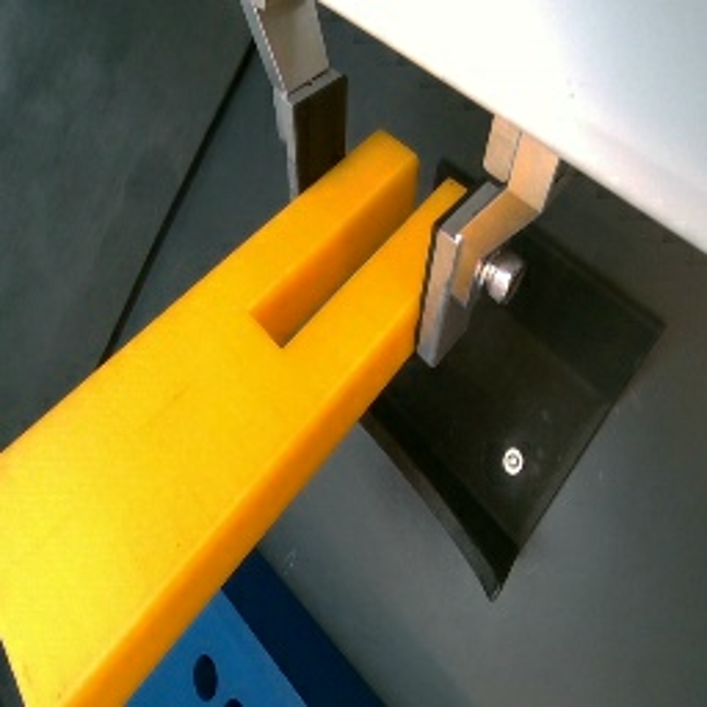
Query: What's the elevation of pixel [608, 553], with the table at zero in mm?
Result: 0 mm
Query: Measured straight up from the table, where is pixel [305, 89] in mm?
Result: 140 mm
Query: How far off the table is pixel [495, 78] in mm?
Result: 181 mm
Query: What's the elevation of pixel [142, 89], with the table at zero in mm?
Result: 48 mm
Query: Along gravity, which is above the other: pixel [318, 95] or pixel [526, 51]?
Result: Pixel [526, 51]
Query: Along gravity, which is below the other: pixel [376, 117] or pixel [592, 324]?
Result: Pixel [376, 117]
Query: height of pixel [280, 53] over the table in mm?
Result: 151 mm
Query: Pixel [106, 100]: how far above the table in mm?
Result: 62 mm
